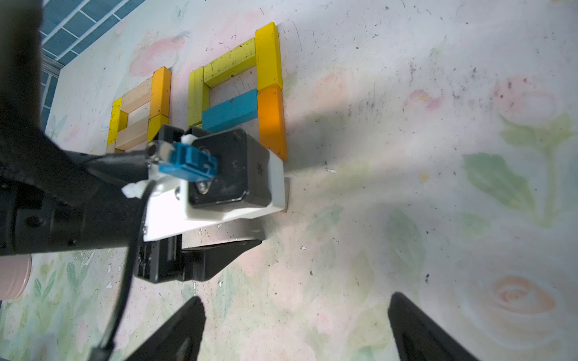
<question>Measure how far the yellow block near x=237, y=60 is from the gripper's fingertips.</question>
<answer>29.3 centimetres</answer>
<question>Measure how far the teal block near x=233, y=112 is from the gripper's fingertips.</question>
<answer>23.3 centimetres</answer>
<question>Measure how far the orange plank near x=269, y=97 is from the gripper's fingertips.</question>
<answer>21.5 centimetres</answer>
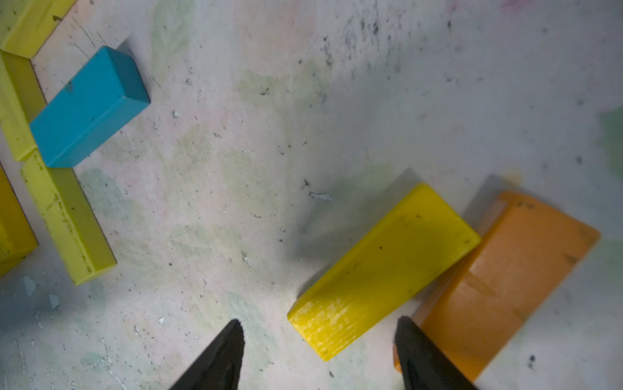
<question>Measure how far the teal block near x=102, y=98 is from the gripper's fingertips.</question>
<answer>17.2 centimetres</answer>
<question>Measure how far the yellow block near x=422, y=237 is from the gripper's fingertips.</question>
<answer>5.8 centimetres</answer>
